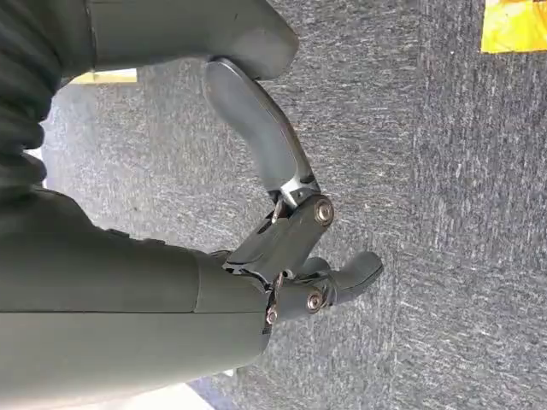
estimated depth of point <401, 210>:
645 millimeters
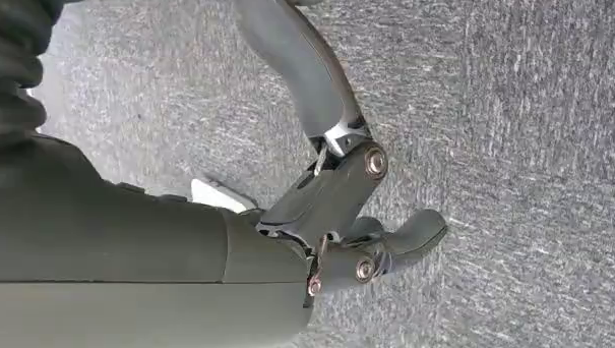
estimated depth of point <195, 134>:
1268 millimeters
